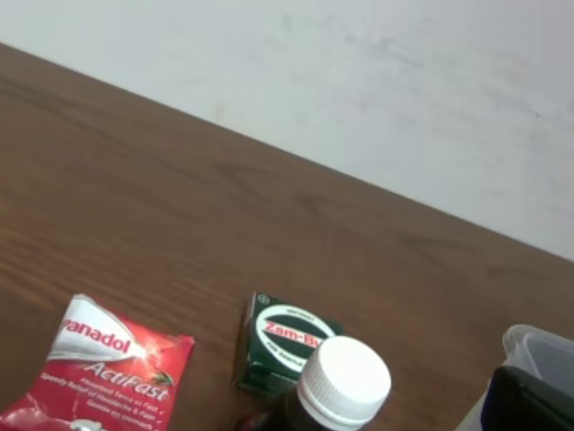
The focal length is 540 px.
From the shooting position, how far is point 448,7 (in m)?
0.558

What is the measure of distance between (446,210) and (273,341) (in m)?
0.399

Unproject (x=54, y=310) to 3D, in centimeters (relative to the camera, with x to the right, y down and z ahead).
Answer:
(-13.9, 5.7, 30.7)

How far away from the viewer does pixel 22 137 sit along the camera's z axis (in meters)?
0.445

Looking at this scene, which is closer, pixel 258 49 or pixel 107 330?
pixel 107 330

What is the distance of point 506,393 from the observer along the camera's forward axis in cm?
9.4

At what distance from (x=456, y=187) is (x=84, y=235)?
1.444ft

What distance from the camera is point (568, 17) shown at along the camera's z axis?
559 mm

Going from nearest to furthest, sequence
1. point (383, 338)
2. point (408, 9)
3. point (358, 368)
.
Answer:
point (358, 368) → point (383, 338) → point (408, 9)

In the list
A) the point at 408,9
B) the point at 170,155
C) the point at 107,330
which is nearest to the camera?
the point at 107,330

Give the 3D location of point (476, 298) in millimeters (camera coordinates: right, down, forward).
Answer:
(171, 76, 523)

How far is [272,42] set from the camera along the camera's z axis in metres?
0.580

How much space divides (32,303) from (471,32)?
48.8cm

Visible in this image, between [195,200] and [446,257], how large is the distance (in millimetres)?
265

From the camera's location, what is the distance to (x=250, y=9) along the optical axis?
56.4 cm

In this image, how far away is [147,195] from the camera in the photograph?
44.8cm

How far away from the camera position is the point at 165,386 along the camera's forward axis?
0.254 meters

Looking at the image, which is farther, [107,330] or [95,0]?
[95,0]

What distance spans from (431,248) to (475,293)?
0.063 metres

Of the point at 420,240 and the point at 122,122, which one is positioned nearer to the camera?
the point at 122,122

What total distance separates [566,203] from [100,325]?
569mm

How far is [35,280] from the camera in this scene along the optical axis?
1.050 ft

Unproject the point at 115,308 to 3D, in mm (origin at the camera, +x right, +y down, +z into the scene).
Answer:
(-108, 58, 329)
